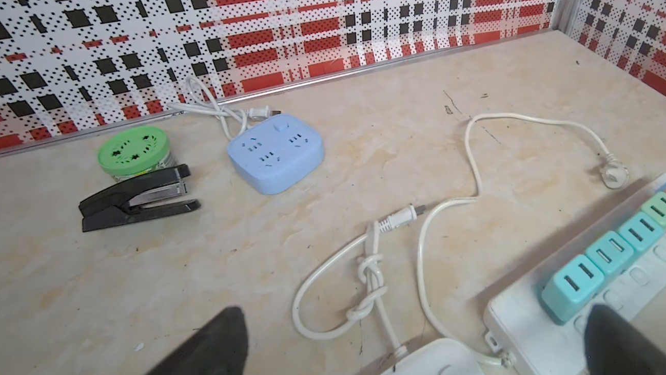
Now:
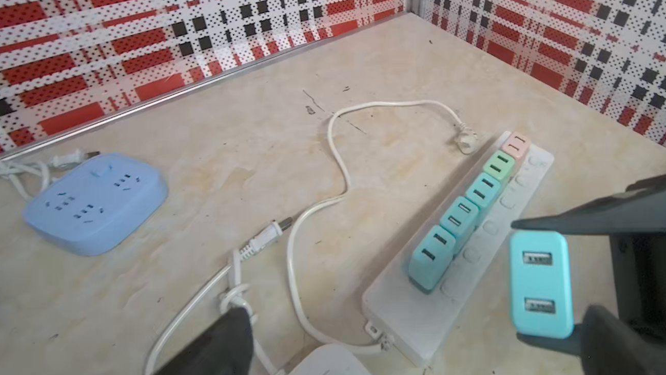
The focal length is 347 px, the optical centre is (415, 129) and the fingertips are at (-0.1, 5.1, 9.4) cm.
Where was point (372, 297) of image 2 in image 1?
[498, 309]
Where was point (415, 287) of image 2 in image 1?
[546, 314]
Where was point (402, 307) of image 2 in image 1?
[530, 329]
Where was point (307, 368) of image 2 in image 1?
[429, 354]
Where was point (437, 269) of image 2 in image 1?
[576, 302]
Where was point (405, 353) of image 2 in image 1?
out of view
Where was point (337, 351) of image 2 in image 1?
[459, 349]
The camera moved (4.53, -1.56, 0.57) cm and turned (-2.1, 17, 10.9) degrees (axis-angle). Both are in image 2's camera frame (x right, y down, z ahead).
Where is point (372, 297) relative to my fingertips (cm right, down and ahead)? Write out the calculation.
In image 1: (498, 309)
Lens distortion: small
Without the rotation = (498, 309) rotated by (2.1, -17, -10.9) degrees = (423, 278)
Shift in x = 423 − 372 = 51 px
Pixels from centre = 423 − 415 = 8 px
Depth = (focal length × move right − pixels from centre × move ahead) ÷ shift = (347 × 4.53 − 8 × 0.57) ÷ 51 = (1571.91 − 4.56) ÷ 51 = 1567.35 ÷ 51 = 30.7 cm
Right of the camera ≈ -3.9 cm
Down from the camera ≈ 13.9 cm
From the fingertips = (right, down, depth) − fingertips = (-3.9, 13.9, 30.7) − (-0.1, 5.1, 9.4) = (-3.8, 8.8, 21.3) cm
If I closed now, would that point be between the fingertips? no
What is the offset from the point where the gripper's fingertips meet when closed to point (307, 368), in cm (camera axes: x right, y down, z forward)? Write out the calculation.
In image 1: (429, 354)
Lens distortion: small
Without the rotation = (429, 354) rotated by (2.1, -17, -10.9) degrees = (367, 343)
Shift in x = 367 − 307 = 60 px
Pixels from centre = 367 − 415 = -48 px
Depth = (focal length × move right − pixels from centre × move ahead) ÷ shift = (347 × 4.53 − (-48) × 0.57) ÷ 60 = (1571.91 − (-27.36)) ÷ 60 = 1599.27 ÷ 60 = 26.7 cm
Right of the camera ≈ -8.4 cm
Down from the camera ≈ 17.2 cm
From the fingertips = (right, down, depth) − fingertips = (-8.4, 17.2, 26.7) − (-0.1, 5.1, 9.4) = (-8.3, 12.1, 17.3) cm
If I closed now, would that point be between the fingertips? no
